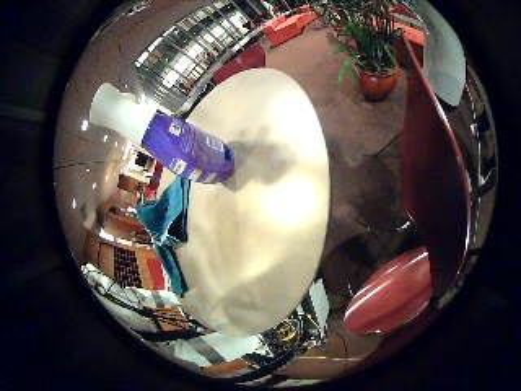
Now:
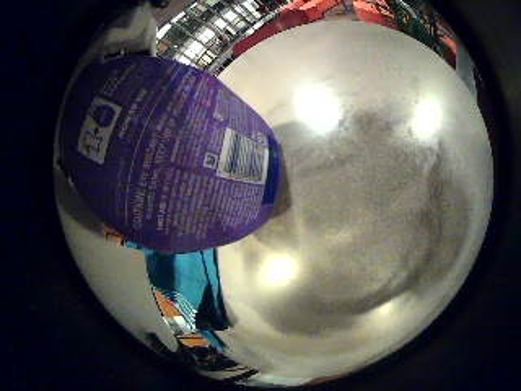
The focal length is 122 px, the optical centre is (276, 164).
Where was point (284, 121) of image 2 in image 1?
[215, 132]
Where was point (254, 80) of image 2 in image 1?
[213, 112]
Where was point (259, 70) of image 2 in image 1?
[216, 106]
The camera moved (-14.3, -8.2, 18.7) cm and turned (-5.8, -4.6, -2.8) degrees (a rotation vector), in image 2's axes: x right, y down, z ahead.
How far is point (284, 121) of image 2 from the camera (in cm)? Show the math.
In image 1: (215, 132)
Lens distortion: too large to triangulate
Depth by eye: about 11.8 cm
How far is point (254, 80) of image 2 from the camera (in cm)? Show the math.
In image 1: (213, 112)
Lens distortion: too large to triangulate
Depth by eye: about 18.6 cm
